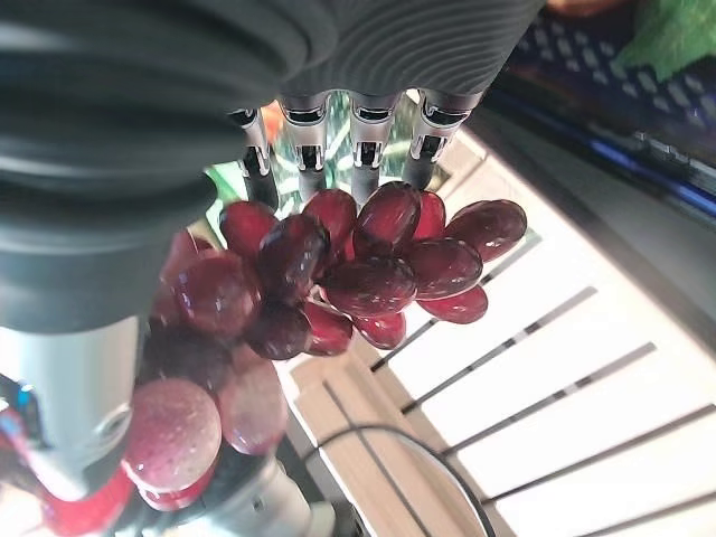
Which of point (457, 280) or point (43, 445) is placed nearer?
point (43, 445)

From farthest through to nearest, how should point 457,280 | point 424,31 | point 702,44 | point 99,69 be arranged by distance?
1. point 702,44
2. point 457,280
3. point 424,31
4. point 99,69

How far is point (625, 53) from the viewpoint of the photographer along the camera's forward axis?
0.31 m

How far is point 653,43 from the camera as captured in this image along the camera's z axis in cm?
29.8

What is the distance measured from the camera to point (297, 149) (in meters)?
0.15

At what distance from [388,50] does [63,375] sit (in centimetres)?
8.5

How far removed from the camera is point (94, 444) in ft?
0.27

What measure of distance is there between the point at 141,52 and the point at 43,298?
41 mm

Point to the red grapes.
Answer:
[364, 269]

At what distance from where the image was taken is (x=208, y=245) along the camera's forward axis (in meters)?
0.14

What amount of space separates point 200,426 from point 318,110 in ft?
0.38

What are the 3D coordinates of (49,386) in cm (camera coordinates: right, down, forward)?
(-5.5, 1.9, 6.6)

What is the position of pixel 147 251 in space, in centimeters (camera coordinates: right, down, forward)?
(-3.3, -0.6, 6.0)

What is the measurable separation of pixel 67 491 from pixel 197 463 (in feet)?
0.12

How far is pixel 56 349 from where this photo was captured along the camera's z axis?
0.06 meters

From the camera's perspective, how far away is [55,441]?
0.07 meters

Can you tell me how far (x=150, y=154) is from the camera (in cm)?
5.0

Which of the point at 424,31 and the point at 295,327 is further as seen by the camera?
the point at 295,327
